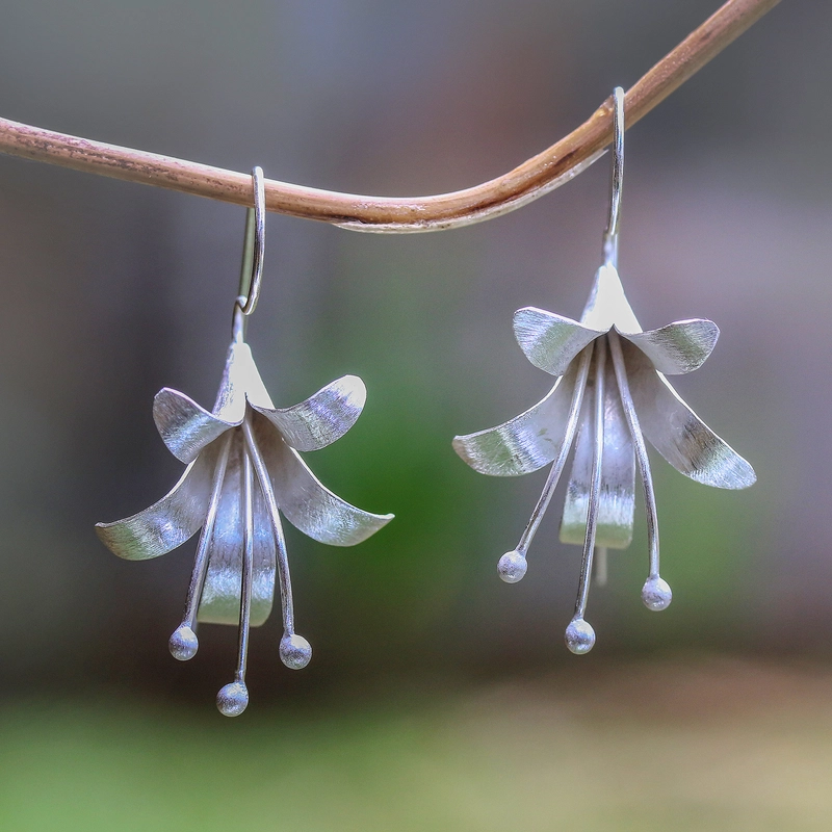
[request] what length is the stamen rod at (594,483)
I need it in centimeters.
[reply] 2.2 centimetres.
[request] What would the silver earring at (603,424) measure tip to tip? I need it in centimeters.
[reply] 4.5 centimetres.
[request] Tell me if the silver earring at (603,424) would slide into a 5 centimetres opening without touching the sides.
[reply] Yep.
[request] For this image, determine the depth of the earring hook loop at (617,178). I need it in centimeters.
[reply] 9.3 centimetres.
